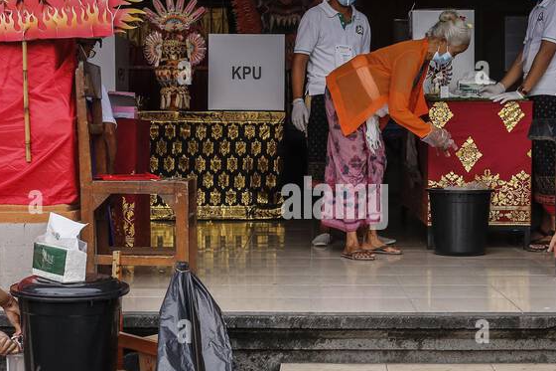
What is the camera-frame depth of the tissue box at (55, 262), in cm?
348.0
